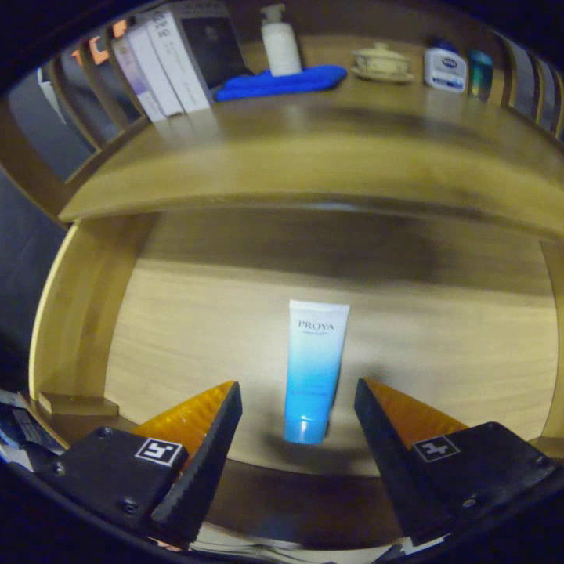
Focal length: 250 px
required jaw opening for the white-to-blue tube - 3.9 centimetres.
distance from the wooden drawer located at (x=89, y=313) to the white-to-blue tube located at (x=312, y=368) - 23.1 centimetres.
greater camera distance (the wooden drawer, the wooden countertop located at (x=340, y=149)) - The wooden drawer.
